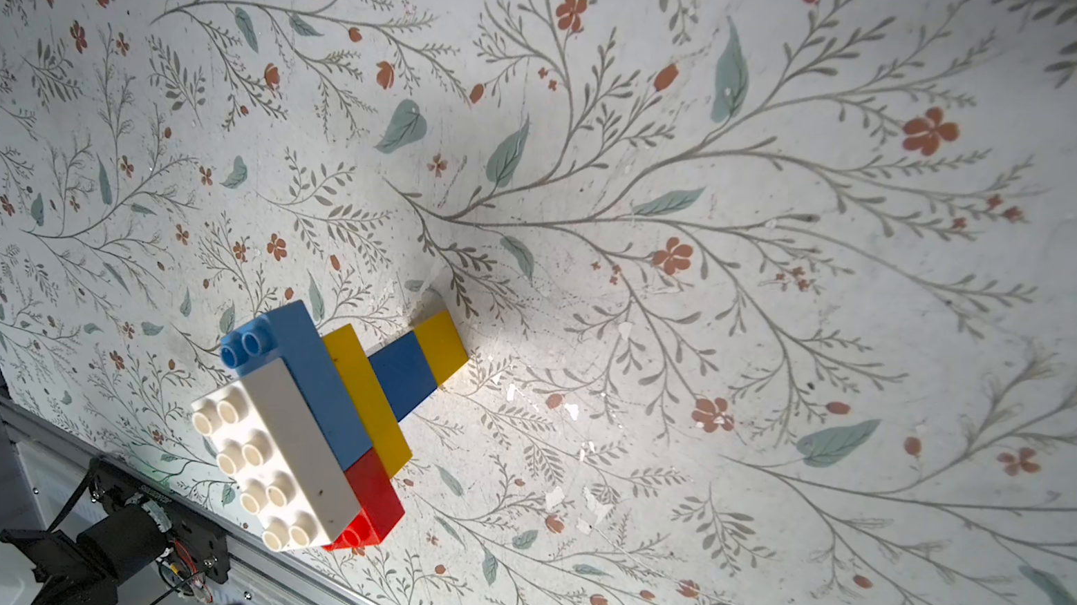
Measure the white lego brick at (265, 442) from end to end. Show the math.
Real span ~ 6.2 cm
Endpoints: (233, 382), (321, 545)
Apparent span = sqrt((321 - 233)**2 + (545 - 382)**2) = 185 px
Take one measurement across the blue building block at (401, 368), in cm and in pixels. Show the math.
Real span ~ 3.1 cm
Endpoints: (390, 343), (418, 404)
Apparent span = sqrt((418 - 390)**2 + (404 - 343)**2) = 67 px
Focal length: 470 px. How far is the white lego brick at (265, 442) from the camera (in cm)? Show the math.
Depth = focal length * real span / apparent span = 470 * 6.2 / 185 = 15.8 cm
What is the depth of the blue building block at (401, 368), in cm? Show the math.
Depth = focal length * real span / apparent span = 470 * 3.1 / 67 = 21.7 cm
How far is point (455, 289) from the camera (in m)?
0.27
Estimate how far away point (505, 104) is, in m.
0.22
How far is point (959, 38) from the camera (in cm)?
15.5
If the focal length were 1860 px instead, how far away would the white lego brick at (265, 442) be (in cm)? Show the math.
Depth = focal length * real span / apparent span = 1860 * 6.2 / 185 = 62.3 cm
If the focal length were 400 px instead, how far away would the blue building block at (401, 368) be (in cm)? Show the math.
Depth = focal length * real span / apparent span = 400 * 3.1 / 67 = 18.5 cm
